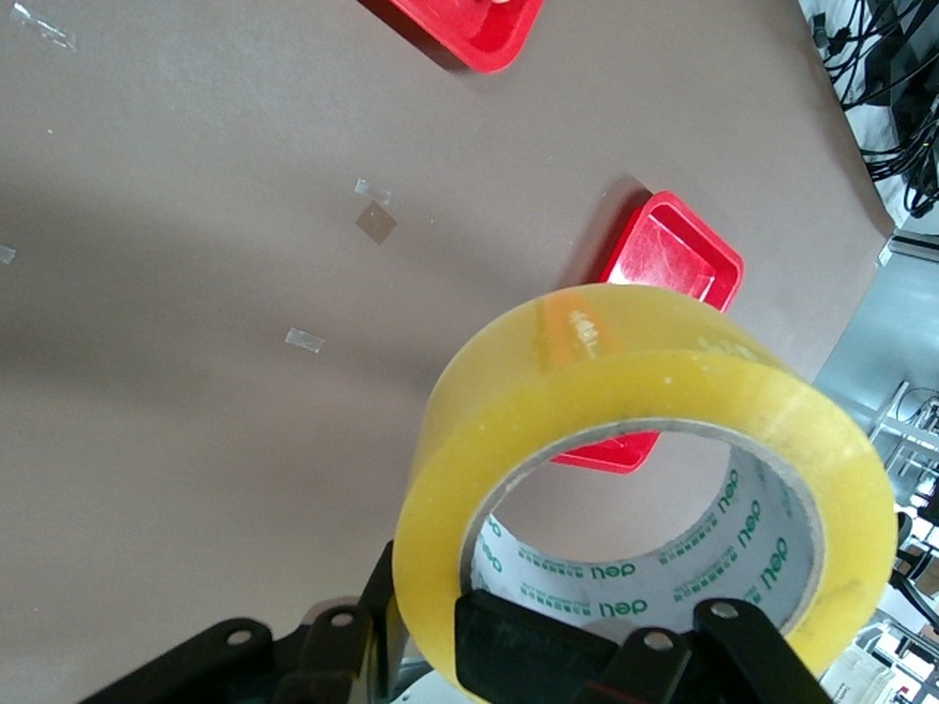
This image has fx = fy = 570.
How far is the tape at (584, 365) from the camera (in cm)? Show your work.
Real size ~ 9.6 cm
Edges: (410, 487), (884, 473)
Apparent size = sqrt((884 - 410)**2 + (487 - 473)**2) = 474 px
Distance = focal length * real size / apparent size = 570 * 9.6 / 474 = 11.5 cm
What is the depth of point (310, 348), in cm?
47.5
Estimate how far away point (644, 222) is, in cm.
63.6
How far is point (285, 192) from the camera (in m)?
0.413
